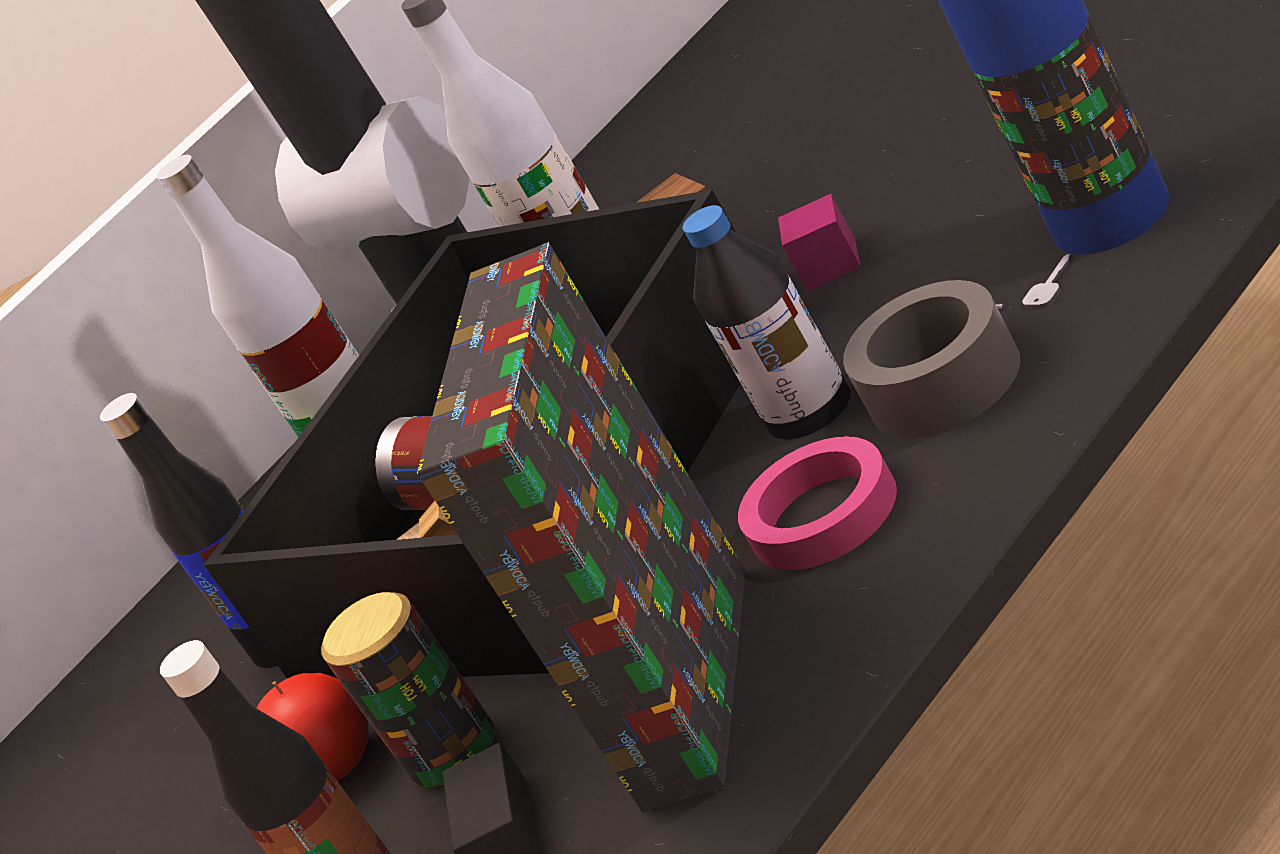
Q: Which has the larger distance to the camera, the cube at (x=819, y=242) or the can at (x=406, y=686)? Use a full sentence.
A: Comparing how far the cube at (x=819, y=242) and the can at (x=406, y=686) are from the camera, the farther is the cube.
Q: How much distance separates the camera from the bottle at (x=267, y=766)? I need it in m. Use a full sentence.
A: Looking through the camera, the bottle at (x=267, y=766) is about 1.59 metres away.
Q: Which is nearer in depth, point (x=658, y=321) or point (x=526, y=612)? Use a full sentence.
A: Of the two, point (x=658, y=321) and point (x=526, y=612), the one nearest the camera is point (x=526, y=612).
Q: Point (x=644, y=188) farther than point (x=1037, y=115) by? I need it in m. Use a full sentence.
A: Behind point (x=1037, y=115), at a greater camera distance, sits point (x=644, y=188), by 0.49 metres.
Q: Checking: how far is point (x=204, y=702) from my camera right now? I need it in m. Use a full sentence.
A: Point (x=204, y=702) appears at a camera distance of 1.57 metres.
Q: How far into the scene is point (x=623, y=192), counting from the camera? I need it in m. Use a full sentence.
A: Point (x=623, y=192) appears at a camera distance of 2.34 metres.
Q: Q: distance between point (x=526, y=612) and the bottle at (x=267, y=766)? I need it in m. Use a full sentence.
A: The bottle at (x=267, y=766) lies at a distance from point (x=526, y=612) of about 0.18 metres.
